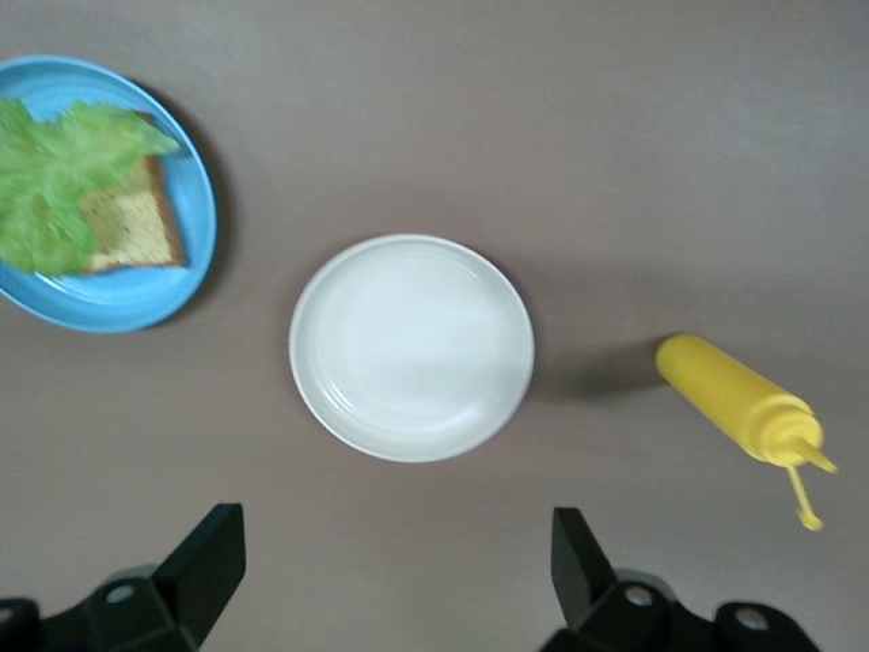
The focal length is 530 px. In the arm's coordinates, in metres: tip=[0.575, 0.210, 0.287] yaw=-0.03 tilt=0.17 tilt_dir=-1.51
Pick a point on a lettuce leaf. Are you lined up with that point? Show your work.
Lettuce leaf: pixel (52, 162)
Going straight down, the gripper lands at: (415, 304)
Offset right in the image ≈ -0.253 m
Offset up in the image ≈ 0.116 m
Image right, in the arm's axes = (cos(yaw), sin(yaw)) = (cos(-0.03), sin(-0.03)) = (1.000, -0.030)
Image up, in the arm's axes = (-sin(yaw), cos(yaw)) = (0.030, 1.000)
Move = offset right · image right + offset up · image up = -0.253 · (1.000, -0.030) + 0.116 · (0.030, 1.000) = (-0.250, 0.124) m
New position = tip + move = (0.575, 0.210) + (-0.250, 0.124) = (0.325, 0.334) m
Distance to move = √((-0.250)² + 0.124²) = 0.279 m
Lined up (within 0.02 m)? 0.279 ≥ 0.02, so no
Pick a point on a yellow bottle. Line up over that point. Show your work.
Yellow bottle: pixel (777, 428)
Going straight down, the gripper lands at: (415, 304)
Offset right in the image ≈ 0.227 m
Offset up in the image ≈ -0.051 m
Image right, in the arm's axes = (cos(yaw), sin(yaw)) = (cos(-0.03), sin(-0.03)) = (1.000, -0.030)
Image up, in the arm's axes = (-sin(yaw), cos(yaw)) = (0.030, 1.000)
Move = offset right · image right + offset up · image up = 0.227 · (1.000, -0.030) + (-0.051) · (0.030, 1.000) = (0.225, -0.058) m
New position = tip + move = (0.575, 0.210) + (0.225, -0.058) = (0.800, 0.152) m
Distance to move = √(0.225² + (-0.058)²) = 0.232 m
Already lined up (within 0.02 m)? 0.232 ≥ 0.02, so no
